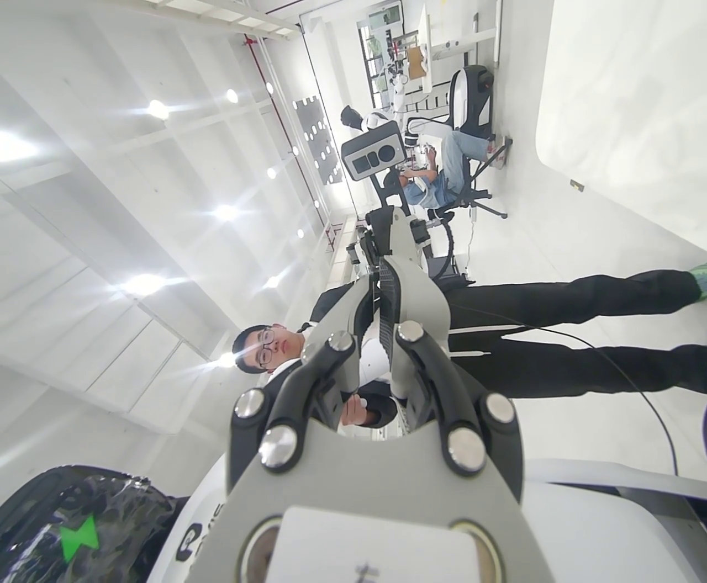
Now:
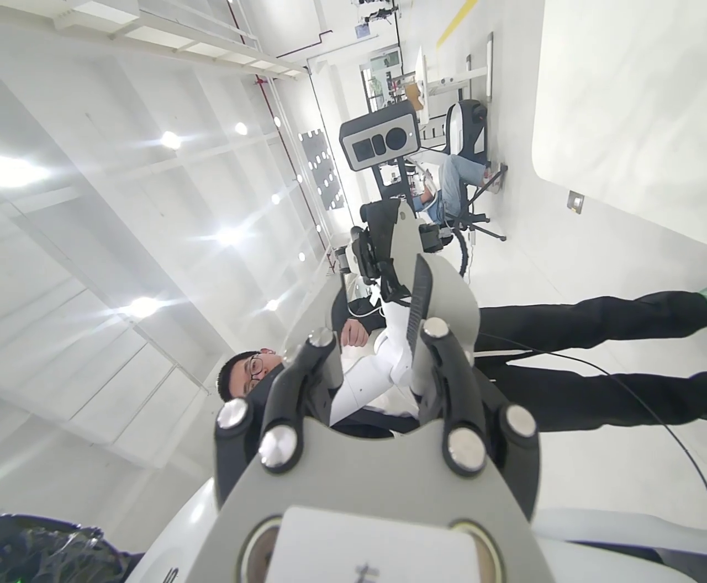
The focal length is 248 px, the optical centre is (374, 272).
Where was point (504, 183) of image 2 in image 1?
[507, 158]
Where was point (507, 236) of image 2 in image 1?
[509, 214]
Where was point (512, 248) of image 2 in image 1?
[513, 226]
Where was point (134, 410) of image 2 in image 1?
[146, 381]
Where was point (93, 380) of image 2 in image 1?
[103, 354]
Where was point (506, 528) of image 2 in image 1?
on the gripper
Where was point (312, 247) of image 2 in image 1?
[311, 224]
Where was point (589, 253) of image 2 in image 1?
[588, 232]
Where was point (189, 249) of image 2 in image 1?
[187, 226]
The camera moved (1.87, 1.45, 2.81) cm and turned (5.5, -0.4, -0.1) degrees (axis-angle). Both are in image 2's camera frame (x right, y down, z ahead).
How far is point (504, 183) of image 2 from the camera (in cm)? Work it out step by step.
Same point in image 1: (507, 158)
Lens distortion: small
Without the rotation = (507, 158) rotated by (-5.5, 0.4, 0.1) degrees = (504, 186)
Disparity in y = 186 - 183 = 3 px, too small to triangulate
Depth ≈ 228.8 cm
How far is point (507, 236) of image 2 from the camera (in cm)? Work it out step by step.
Same point in image 1: (509, 214)
Lens distortion: small
Without the rotation = (509, 214) rotated by (-5.5, 0.4, 0.1) degrees = (509, 239)
Disparity in y = 239 - 236 = 3 px, too small to triangulate
Depth ≈ 239.1 cm
